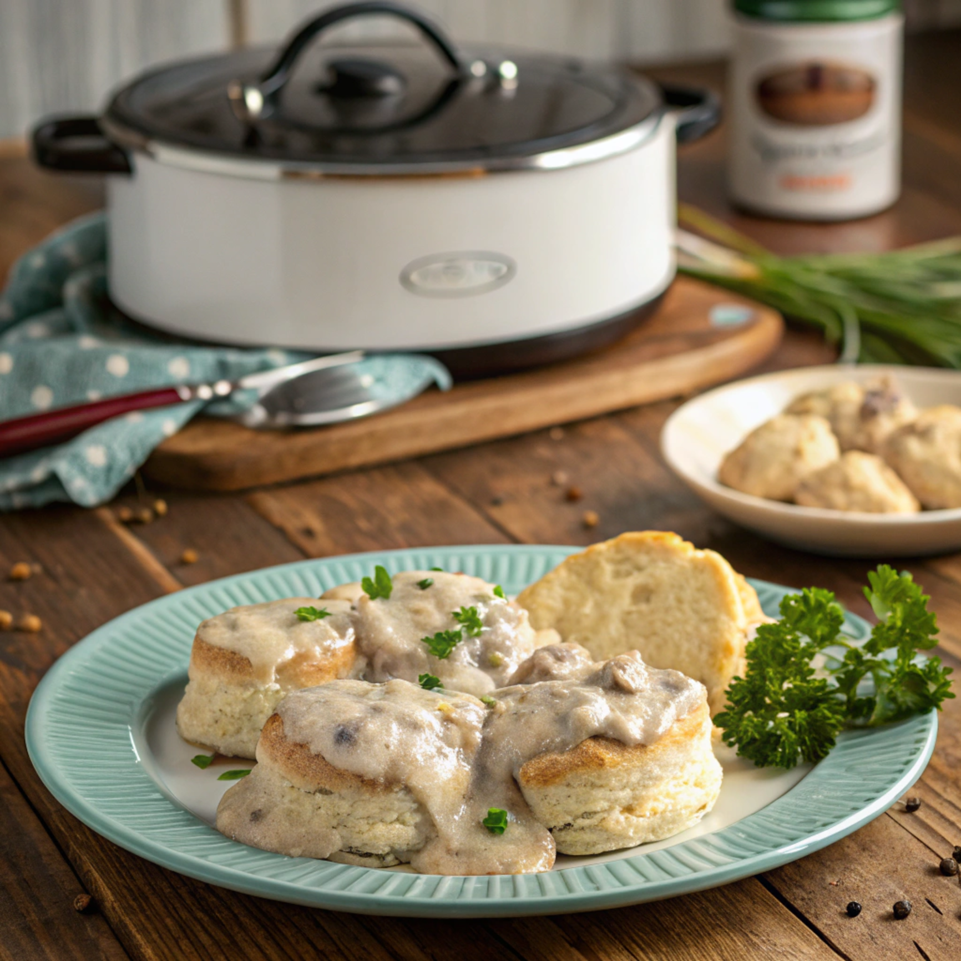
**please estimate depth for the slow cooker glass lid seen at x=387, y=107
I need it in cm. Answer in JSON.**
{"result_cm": 106.0}

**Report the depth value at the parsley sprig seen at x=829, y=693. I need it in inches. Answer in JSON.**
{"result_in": 28.3}

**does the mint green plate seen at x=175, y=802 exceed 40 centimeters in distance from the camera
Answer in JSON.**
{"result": true}

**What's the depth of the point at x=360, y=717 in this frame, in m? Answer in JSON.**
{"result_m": 0.663}

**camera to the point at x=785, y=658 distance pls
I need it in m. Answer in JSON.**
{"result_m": 0.723}

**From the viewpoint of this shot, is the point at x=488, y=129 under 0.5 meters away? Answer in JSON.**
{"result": false}

